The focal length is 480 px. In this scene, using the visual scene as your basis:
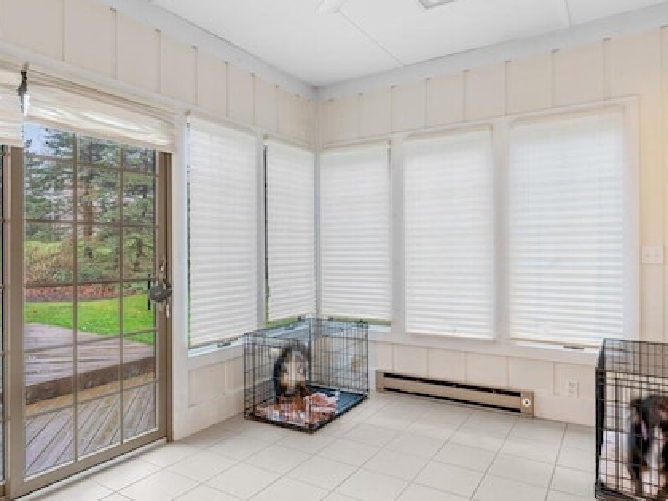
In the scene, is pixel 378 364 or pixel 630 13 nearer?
pixel 630 13

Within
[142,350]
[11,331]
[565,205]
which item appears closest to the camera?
[11,331]

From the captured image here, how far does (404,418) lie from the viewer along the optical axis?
3.66m

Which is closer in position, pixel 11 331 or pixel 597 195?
pixel 11 331

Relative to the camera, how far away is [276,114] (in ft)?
13.5

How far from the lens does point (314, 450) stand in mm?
3077

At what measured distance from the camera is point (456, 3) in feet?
10.0

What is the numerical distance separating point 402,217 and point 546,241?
3.77 ft

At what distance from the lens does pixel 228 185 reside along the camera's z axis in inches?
141

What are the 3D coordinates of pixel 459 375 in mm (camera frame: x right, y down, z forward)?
(1001, 1001, 3992)

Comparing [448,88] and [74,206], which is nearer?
[74,206]

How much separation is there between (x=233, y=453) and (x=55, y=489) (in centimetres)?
99

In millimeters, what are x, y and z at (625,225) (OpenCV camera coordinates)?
(1944, -173, 3354)

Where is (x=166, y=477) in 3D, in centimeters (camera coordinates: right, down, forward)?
(-94, 126, 267)

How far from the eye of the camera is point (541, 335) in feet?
12.0

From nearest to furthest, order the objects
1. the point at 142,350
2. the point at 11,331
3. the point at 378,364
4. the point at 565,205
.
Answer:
the point at 11,331 < the point at 142,350 < the point at 565,205 < the point at 378,364

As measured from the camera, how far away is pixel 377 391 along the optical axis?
169 inches

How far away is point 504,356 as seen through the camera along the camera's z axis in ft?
12.5

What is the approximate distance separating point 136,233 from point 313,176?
6.72 ft

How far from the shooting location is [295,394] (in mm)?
3752

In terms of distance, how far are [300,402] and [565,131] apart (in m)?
2.80

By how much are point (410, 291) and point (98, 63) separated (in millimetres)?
2906

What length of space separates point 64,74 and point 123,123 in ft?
1.32
